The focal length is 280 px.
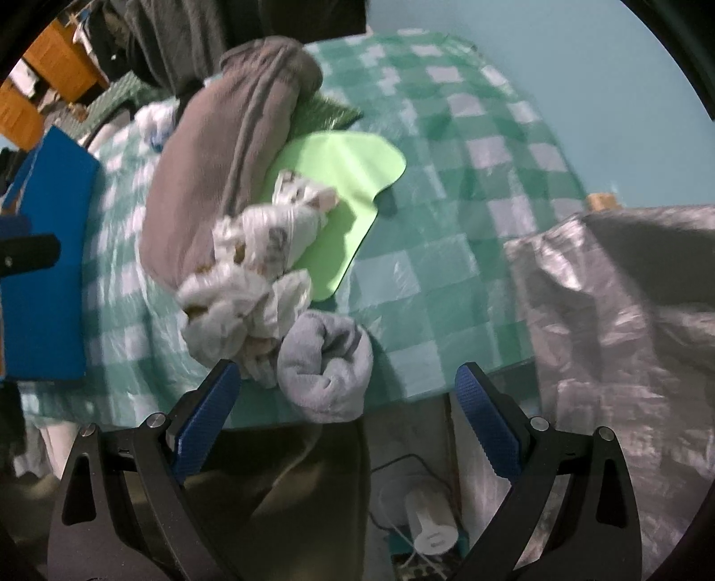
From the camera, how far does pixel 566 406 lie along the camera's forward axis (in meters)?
0.144

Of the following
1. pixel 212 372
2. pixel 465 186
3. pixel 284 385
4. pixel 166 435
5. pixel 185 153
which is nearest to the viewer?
pixel 166 435

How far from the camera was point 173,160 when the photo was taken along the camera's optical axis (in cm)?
15.7

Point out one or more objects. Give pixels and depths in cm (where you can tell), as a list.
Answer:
- patterned white cloth (250,277): 14.0 cm
- silver bag (625,322)
- rolled grey sock (328,362): 13.0 cm

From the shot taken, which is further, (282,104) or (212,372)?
(282,104)

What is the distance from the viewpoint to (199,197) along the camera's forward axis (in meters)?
0.159

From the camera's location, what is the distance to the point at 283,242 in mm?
146

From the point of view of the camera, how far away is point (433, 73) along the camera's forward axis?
210 millimetres

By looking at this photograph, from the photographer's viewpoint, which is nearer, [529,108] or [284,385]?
[284,385]

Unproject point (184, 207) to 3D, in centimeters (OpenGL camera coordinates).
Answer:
(-10.9, 5.6, -15.9)

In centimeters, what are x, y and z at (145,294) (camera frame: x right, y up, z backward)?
(-17.1, -0.4, -19.0)

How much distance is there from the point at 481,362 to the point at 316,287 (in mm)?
116

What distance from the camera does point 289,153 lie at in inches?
7.22

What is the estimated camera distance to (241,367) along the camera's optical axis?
0.158 meters

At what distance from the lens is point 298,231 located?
0.149 m

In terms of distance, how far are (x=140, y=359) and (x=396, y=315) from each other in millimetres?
208

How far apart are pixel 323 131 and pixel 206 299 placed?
0.503 feet

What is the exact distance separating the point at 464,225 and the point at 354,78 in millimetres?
187
